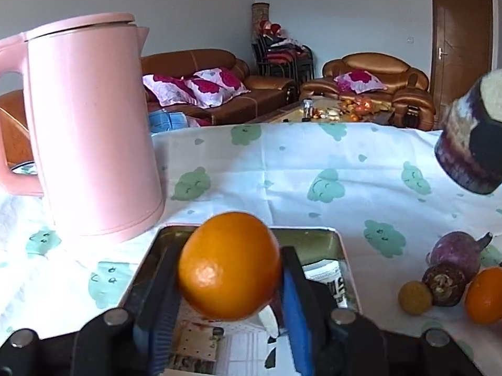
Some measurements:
Query: If you measured both the pink kettle and the dark wrinkled fruit at (444, 278), which would turn out narrower?
Result: The dark wrinkled fruit
Query: Does moving the pink kettle to where the orange at (228, 264) is mean moving it farther from the camera or closer to the camera?
Result: Closer
Query: To get the pink kettle onto the orange at (228, 264), is the required image direction down or up?
Result: Down
Query: which direction does the dark wrinkled fruit at (444, 278) need to be dragged to reach the pink kettle, right or left?
Result: Left
Query: Which way does the pink kettle have to go in the picture to reach the dark wrinkled fruit at (444, 278)? Up or down?
Result: Down
Query: Depth from the camera, the dark wrinkled fruit at (444, 278) as reference: is the pink kettle farther or closer?
Result: Farther
Query: Is the width of the orange at (228, 264) greater than 2.8 inches? (Y/N)
Result: N
Query: To get to the pink kettle, must the orange at (228, 264) move right or left in the picture?
Result: Left
